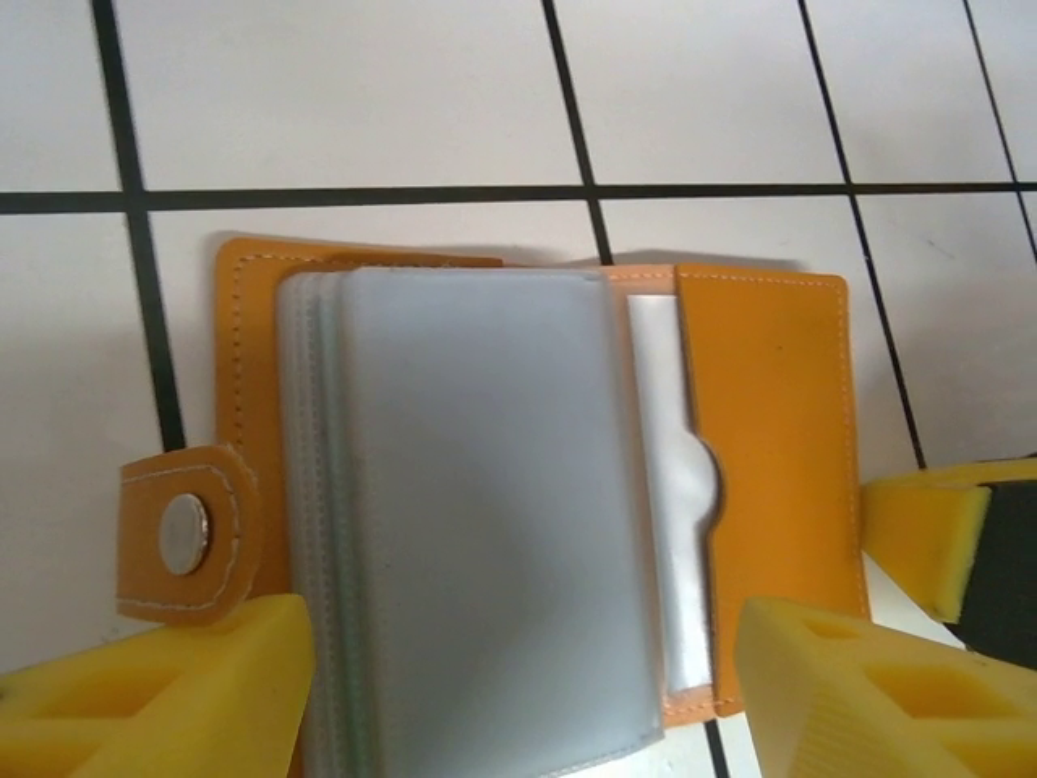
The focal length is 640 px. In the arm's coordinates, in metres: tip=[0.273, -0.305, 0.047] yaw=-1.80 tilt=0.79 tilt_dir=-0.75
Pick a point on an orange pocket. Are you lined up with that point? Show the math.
Orange pocket: pixel (778, 470)
Where the gripper would land if lowered straight down: (461, 607)
Error right in the image ≈ 0.082 m
Error up in the image ≈ 0.027 m
Image right, in the arm's axes = (cos(yaw), sin(yaw)) = (cos(-1.80), sin(-1.80)) = (-0.227, -0.974)
Image up, in the arm's axes = (-sin(yaw), cos(yaw)) = (0.974, -0.227)
Move = error right * image right + error up * image up = 0.082 * (-0.227, -0.974) + 0.027 * (0.974, -0.227) = (0.008, -0.086) m
Target = tip + move = (0.273, -0.305) + (0.008, -0.086) = (0.281, -0.391) m
Distance to move = sqrt(0.008^2 + (-0.086)^2) = 0.086 m
Lined up (within 0.02 m)? 0.086 >= 0.02, so no
